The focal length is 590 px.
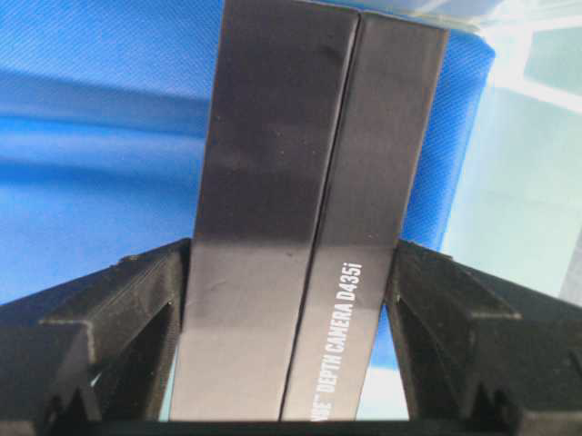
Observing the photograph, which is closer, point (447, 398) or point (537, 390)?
point (537, 390)

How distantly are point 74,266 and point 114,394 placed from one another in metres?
0.15

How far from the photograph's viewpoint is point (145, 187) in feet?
0.80

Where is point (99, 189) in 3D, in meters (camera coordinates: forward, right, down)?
(0.247, -0.079, -0.015)

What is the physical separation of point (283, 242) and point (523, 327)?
67 millimetres

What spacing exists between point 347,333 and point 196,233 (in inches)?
1.83

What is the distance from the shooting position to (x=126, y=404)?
0.12 meters

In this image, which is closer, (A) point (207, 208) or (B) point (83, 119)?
(A) point (207, 208)

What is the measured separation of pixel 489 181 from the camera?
0.22 metres

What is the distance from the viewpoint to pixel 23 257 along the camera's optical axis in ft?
0.85

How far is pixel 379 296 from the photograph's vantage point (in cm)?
14.9

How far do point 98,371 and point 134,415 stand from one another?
0.066ft

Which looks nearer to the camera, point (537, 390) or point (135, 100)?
point (537, 390)

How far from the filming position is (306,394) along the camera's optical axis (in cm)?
15.8

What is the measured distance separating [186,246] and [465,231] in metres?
0.12

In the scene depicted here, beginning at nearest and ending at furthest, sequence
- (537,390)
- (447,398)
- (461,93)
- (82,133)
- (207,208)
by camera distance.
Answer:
(537,390) < (447,398) < (207,208) < (461,93) < (82,133)

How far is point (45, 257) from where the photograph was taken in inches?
10.17

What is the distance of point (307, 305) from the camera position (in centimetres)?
15.0

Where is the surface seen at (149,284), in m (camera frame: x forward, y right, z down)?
(0.127, -0.030, 0.013)

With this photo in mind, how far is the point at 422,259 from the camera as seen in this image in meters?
0.13

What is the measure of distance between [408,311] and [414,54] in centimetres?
5.8

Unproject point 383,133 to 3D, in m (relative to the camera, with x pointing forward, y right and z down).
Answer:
(0.137, 0.022, -0.021)

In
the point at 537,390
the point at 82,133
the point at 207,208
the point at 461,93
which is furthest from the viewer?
the point at 82,133
